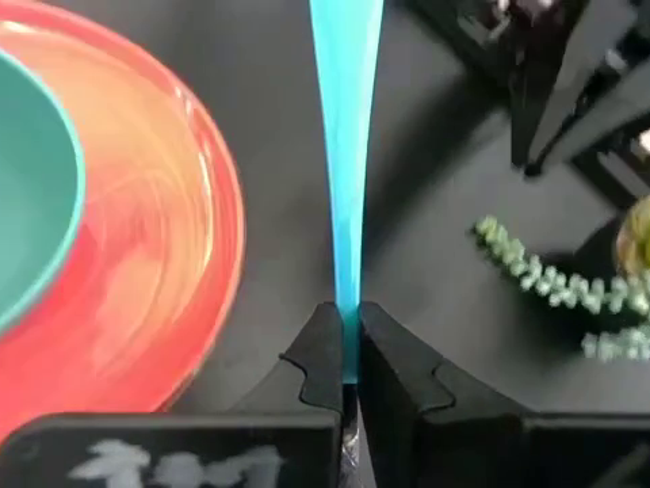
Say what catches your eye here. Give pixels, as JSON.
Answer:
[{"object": "handle", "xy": [345, 161]}]

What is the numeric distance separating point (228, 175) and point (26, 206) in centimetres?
10.9

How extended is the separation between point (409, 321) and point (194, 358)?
5.92 inches

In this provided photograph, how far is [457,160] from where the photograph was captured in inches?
14.74

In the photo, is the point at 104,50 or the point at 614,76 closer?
the point at 614,76

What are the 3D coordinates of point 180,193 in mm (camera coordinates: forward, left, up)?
(260, 88, 31)

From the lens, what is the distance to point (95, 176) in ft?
0.82

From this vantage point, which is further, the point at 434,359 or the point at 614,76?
the point at 614,76

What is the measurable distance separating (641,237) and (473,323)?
0.13 metres

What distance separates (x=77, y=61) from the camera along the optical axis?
0.26m

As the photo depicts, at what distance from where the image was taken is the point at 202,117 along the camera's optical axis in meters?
0.27

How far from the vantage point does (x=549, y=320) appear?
34.6 centimetres

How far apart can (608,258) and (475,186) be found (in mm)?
110

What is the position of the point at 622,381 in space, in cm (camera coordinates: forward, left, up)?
(34.9, -23.5, -10.9)

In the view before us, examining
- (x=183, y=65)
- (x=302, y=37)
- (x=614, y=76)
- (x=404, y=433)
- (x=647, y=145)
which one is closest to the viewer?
(x=404, y=433)

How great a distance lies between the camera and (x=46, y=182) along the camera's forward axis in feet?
0.68

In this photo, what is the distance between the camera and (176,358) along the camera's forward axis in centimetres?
22.0

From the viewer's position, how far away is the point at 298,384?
6.3cm
